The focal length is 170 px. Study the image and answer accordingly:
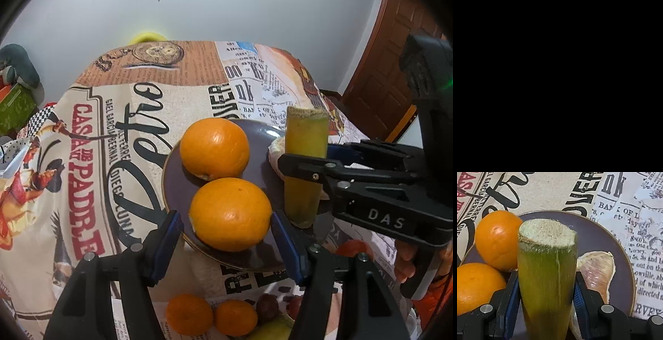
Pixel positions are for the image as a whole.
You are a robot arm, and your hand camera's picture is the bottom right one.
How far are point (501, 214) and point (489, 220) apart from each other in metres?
0.014

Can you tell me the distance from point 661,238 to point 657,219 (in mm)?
31

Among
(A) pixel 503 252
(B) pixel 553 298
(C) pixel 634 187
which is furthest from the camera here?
(C) pixel 634 187

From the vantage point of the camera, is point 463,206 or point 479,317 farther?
point 463,206

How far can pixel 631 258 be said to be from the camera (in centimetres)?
18.9

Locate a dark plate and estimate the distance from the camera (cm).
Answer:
[618,247], 18.2 cm

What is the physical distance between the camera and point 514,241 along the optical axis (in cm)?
14.8

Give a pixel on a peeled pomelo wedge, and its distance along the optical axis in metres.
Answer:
(597,271), 0.164 metres

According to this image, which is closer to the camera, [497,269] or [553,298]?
[553,298]

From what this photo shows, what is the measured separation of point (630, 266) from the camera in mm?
170

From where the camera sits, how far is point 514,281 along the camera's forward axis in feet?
0.338

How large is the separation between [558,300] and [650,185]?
0.808 ft

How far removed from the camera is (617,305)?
5.91 inches

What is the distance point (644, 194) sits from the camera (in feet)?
0.756

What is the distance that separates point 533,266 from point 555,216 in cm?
13.8

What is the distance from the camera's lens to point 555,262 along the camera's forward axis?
83 mm

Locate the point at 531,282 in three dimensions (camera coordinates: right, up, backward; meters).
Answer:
(-0.015, -0.015, -0.090)

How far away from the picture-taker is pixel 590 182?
25.7 centimetres

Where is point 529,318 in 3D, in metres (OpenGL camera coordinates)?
(-0.019, -0.041, -0.106)
